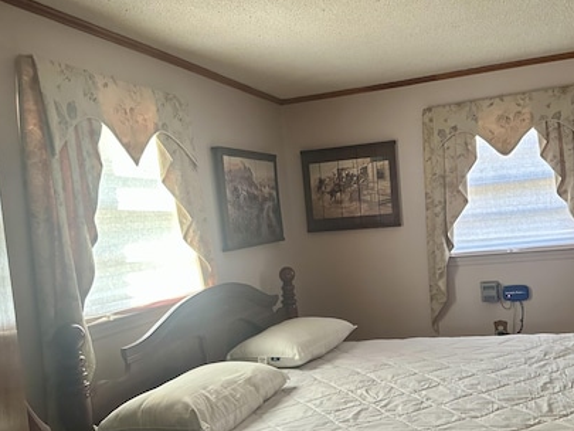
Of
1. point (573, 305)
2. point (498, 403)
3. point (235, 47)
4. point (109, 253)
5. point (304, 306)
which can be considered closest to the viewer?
point (498, 403)

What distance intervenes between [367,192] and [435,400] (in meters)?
2.13

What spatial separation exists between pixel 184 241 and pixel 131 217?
1.28 feet

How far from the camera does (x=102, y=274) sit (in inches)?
99.2

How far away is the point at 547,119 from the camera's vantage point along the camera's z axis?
3.62 m

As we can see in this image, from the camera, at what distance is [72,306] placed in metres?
2.18

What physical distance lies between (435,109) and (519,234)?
984mm

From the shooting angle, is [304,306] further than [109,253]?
Yes

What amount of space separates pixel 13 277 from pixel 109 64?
1.07 metres

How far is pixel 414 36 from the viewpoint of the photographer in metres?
3.07

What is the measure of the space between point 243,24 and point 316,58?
2.40 ft

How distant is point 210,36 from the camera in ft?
9.40

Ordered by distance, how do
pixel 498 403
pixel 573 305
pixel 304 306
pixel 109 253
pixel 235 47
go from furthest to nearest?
pixel 304 306
pixel 573 305
pixel 235 47
pixel 109 253
pixel 498 403

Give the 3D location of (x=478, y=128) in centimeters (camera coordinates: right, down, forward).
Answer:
(123, -56, 378)

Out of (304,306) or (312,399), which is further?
(304,306)

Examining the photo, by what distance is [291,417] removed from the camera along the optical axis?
6.99 ft

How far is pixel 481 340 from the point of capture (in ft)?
10.2

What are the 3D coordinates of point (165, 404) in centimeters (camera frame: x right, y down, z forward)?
(-41, 65, 203)

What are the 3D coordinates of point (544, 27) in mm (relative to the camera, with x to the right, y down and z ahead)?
(1331, -966, 3051)

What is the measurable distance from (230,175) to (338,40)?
0.98 meters

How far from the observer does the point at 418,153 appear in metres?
4.01

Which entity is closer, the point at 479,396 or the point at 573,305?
the point at 479,396

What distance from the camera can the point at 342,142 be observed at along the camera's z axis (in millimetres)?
4231
